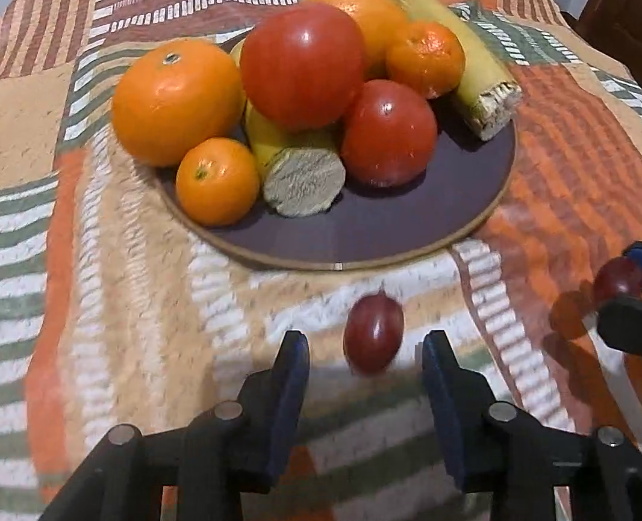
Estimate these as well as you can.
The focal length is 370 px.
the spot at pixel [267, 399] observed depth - 3.4 in
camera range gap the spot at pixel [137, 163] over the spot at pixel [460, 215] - 1.0 in
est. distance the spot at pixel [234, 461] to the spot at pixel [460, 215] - 5.0 in
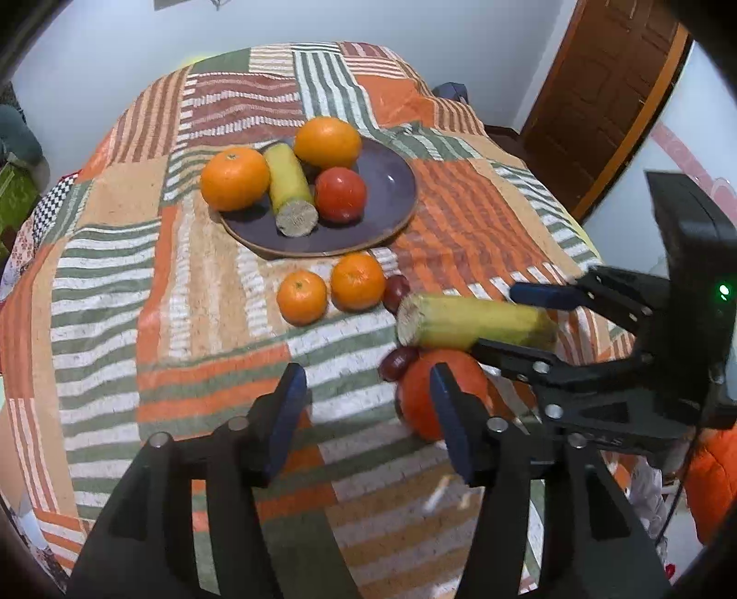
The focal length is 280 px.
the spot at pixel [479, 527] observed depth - 1.7 in
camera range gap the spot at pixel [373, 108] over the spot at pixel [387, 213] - 5.2 in
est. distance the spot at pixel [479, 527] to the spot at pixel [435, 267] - 7.7 in
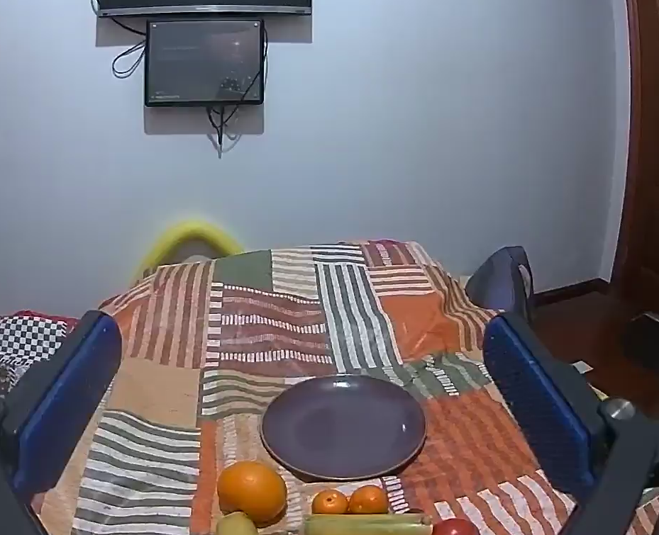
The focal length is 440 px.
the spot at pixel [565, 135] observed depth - 71.8 in
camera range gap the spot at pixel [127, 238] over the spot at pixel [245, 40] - 7.6 in
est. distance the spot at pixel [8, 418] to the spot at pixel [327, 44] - 61.4 in
